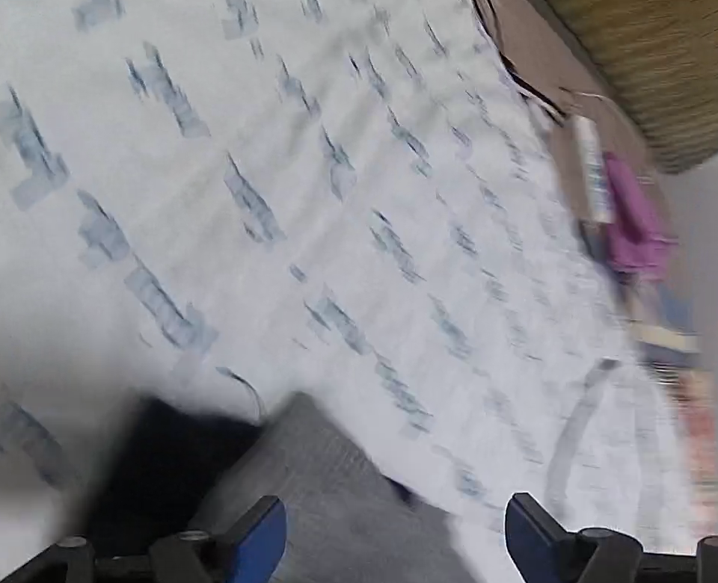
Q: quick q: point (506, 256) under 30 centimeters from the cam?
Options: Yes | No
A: No
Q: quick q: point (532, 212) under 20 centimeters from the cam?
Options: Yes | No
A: No
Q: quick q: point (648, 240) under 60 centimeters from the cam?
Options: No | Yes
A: No
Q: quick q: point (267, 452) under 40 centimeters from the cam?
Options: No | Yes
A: Yes
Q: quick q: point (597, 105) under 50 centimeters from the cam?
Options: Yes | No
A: No
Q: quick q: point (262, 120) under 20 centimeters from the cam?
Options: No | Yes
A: No
